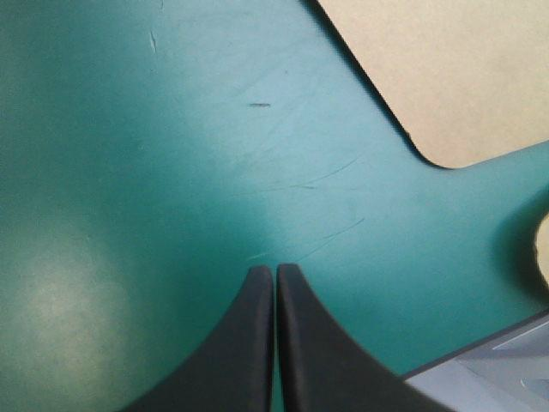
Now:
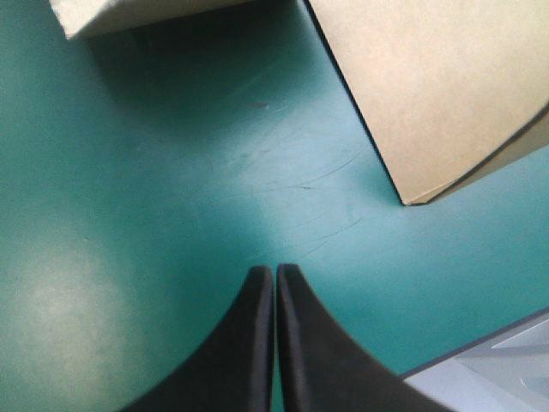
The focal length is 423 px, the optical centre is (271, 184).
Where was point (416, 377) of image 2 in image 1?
[417, 377]
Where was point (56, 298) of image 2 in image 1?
[57, 296]
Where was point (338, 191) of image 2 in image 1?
[341, 191]
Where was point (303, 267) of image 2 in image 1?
[304, 267]
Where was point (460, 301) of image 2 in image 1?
[461, 302]
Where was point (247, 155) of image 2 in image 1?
[249, 155]
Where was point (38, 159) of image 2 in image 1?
[39, 157]
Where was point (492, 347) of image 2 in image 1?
[493, 348]
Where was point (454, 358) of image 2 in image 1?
[454, 359]
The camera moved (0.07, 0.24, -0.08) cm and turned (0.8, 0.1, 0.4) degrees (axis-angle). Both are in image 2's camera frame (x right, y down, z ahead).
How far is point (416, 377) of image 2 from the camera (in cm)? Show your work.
In image 1: (417, 377)
Lens distortion: small
Corrected for the turn = (417, 377) rotated by (-0.8, -0.1, -0.4) degrees = (418, 383)
Disparity in y = 383 − 377 = 6 px, too small to triangulate
Estimated depth ≈ 18.1 cm
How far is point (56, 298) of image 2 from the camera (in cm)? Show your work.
In image 1: (57, 296)
Lens distortion: small
Corrected for the turn = (57, 296) rotated by (-0.8, -0.1, -0.4) degrees = (56, 304)
Disparity in y = 304 − 298 = 6 px, too small to triangulate
Estimated depth ≈ 17.1 cm
